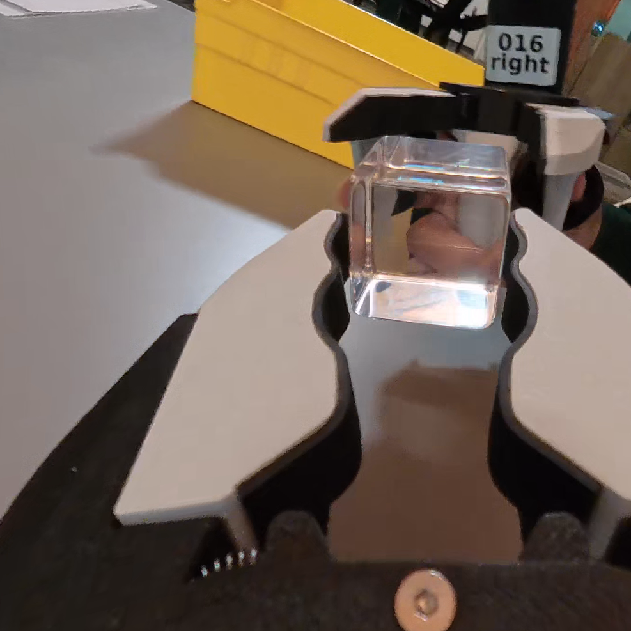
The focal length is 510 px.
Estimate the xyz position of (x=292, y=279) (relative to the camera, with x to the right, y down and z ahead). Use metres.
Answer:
(-0.003, -0.008, 0.104)

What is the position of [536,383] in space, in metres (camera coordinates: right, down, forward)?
(0.034, 0.010, 0.074)

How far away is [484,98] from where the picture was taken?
0.728 ft

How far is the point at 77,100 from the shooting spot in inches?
15.92

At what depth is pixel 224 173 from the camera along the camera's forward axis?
0.38 metres

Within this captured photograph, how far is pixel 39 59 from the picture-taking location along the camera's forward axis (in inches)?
17.07

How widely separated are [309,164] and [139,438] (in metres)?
0.39

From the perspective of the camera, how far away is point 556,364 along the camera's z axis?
0.250ft

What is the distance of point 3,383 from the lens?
8.71 inches

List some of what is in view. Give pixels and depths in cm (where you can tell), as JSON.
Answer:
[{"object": "clear cube", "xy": [428, 241]}, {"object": "grey table", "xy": [6, 185], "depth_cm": 30.9}, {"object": "yellow bin", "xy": [298, 65], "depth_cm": 40.9}]

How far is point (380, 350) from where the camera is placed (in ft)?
0.94

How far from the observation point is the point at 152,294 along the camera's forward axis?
0.900 ft
